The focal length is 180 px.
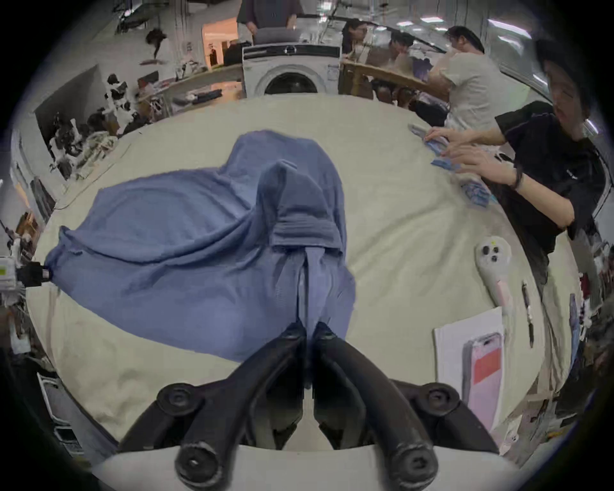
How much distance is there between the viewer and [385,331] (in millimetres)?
166

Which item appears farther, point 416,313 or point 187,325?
point 416,313

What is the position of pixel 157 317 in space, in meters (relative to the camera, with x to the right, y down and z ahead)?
(-0.170, 0.082, 0.151)

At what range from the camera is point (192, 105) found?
1.195m

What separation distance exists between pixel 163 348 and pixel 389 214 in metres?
0.339

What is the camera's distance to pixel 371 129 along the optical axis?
15.98 inches

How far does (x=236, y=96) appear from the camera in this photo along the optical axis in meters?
1.141

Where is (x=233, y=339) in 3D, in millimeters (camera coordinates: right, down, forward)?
(-70, 90, 151)

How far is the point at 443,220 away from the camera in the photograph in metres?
0.247

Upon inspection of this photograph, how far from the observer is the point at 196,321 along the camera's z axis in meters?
0.156

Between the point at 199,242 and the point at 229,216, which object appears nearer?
the point at 199,242

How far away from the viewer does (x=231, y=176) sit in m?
0.246

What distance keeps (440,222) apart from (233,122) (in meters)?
0.556

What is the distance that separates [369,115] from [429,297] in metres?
0.585

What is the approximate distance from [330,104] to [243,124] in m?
0.340

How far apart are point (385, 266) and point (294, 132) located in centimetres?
34.8

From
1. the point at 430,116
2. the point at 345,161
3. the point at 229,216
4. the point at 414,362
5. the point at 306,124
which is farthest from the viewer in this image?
the point at 430,116

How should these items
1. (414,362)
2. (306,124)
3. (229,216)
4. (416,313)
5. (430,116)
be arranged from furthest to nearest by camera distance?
(430,116) > (306,124) > (229,216) > (416,313) > (414,362)

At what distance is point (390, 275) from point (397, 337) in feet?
0.233

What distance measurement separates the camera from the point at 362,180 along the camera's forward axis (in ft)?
0.915

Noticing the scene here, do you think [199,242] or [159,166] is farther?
[159,166]

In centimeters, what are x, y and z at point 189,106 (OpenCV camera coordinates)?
(-114.0, -135.3, 117.6)

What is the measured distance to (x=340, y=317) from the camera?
0.546ft
